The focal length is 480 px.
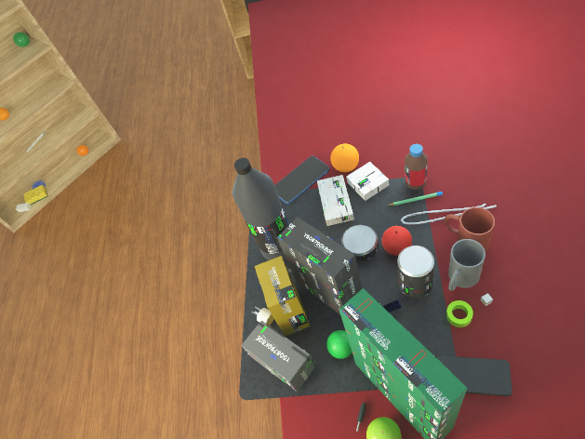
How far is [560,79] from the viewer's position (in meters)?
1.301

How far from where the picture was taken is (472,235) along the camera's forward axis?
0.988 meters

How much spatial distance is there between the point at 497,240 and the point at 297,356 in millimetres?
526

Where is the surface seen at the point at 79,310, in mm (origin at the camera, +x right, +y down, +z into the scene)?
(-964, 412, 2241)

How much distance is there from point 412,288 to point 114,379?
4.933ft

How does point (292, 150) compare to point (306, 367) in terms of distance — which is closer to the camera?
point (306, 367)

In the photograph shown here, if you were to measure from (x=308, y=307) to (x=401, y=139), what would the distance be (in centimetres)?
54.1

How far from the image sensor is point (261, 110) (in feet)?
4.840

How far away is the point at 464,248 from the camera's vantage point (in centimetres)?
100.8

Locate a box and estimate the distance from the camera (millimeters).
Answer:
[367,180], 1204 millimeters

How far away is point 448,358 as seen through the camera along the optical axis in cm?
93.4

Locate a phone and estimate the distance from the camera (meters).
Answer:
(300, 179), 1.276 meters

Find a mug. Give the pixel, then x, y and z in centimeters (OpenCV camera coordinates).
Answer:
(473,224), at (41.6, 1.2, 106.9)

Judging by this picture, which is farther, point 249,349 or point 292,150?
point 292,150

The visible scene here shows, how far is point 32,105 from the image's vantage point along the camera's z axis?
2.453m

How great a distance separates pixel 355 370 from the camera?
969 millimetres

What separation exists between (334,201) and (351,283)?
29.5 centimetres

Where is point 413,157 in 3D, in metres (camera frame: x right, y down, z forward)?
(0.286, -0.146, 1.111)

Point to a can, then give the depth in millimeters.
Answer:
[416,272], 943 millimeters

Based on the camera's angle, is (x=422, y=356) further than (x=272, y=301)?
No

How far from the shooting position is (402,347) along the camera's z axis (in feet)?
2.275
